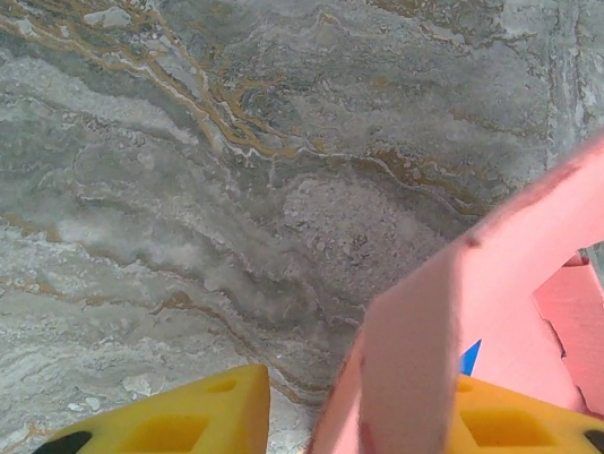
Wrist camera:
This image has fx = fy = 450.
| dist the surface at (62, 229) to the surface at (223, 323) | 7.0cm. |
| foreground pick, the surface at (223, 323) vs the surface at (476, 36) | The surface at (223, 323). |
| estimated depth of the surface at (568, 129) | 26.8cm. |
| depth reading for the surface at (17, 443) | 15.8cm. |
| the surface at (298, 130) distance from lens | 20.3cm. |
| the surface at (450, 233) z-depth | 23.0cm. |
| point-to-point distance the surface at (476, 36)–the surface at (450, 233) | 11.6cm. |
